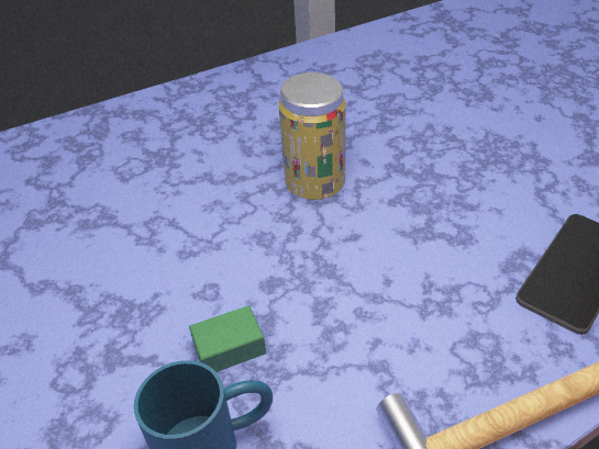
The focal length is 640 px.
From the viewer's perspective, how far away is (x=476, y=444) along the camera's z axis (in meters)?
0.515

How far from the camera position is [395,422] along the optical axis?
1.735 ft

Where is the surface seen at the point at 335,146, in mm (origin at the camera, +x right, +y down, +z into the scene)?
(41, -87, 717)

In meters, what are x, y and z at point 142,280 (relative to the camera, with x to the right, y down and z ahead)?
(-0.163, 0.058, 0.690)

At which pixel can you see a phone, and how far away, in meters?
[576, 273], 0.654 meters

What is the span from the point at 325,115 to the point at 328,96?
0.069 feet

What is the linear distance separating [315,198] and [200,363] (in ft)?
0.985

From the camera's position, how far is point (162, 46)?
2438 mm

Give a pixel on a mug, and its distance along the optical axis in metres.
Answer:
(186, 408), 0.556 metres

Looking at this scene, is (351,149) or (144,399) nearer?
(144,399)

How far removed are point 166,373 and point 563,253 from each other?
0.430 metres

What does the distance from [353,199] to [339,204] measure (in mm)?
20

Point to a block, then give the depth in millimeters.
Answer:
(228, 339), 594 millimeters

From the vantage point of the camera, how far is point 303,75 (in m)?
0.716

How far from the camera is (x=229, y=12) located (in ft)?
8.605

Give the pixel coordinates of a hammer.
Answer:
(513, 412)

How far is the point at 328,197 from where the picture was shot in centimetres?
76.1

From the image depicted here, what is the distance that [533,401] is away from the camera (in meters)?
0.533

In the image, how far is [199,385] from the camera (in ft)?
1.747
